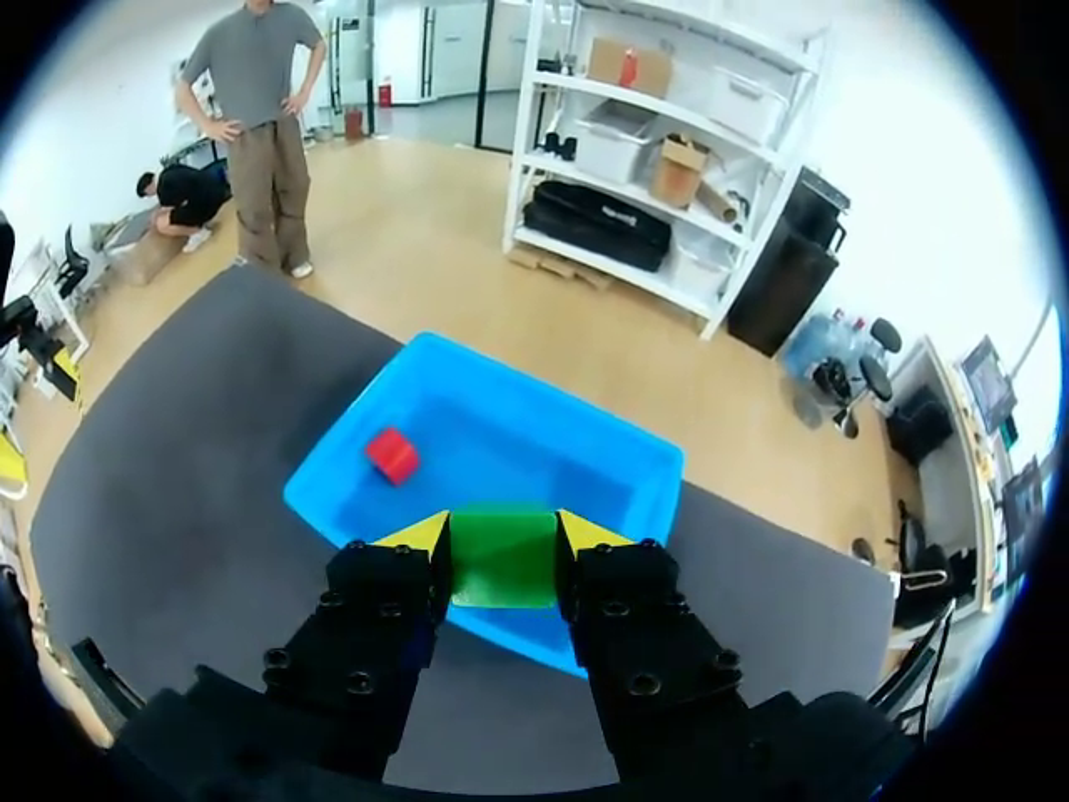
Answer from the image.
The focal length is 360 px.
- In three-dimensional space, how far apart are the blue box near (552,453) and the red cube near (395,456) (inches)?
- Roughly 5.1 inches
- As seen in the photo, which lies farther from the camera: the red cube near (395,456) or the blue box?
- The blue box
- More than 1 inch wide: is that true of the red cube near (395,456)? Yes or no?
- Yes
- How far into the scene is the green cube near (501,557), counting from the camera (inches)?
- Roughly 4.0 inches
